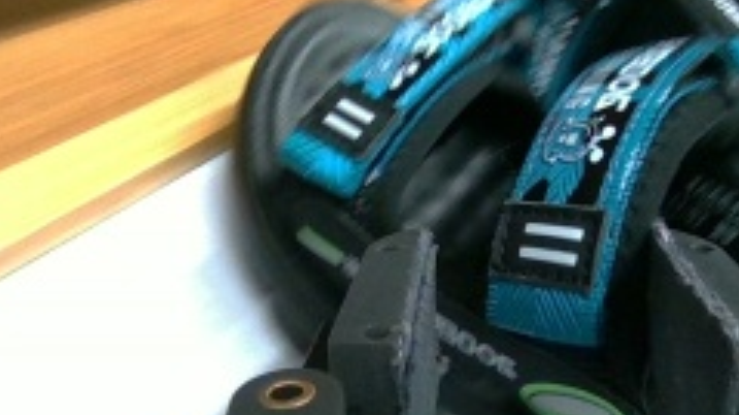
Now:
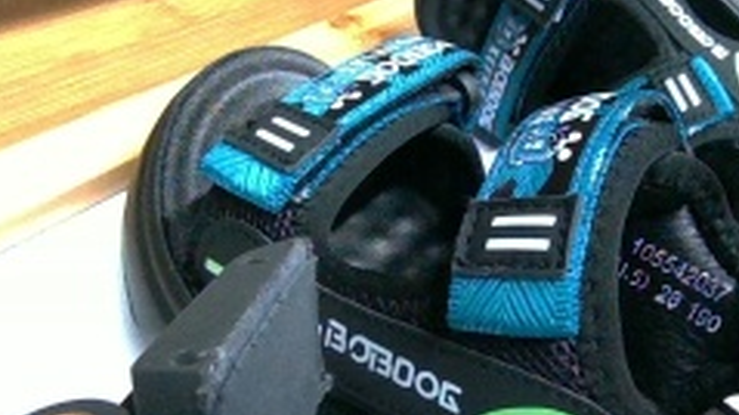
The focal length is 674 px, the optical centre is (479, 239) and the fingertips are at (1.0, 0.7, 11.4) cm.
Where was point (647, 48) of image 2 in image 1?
[689, 26]
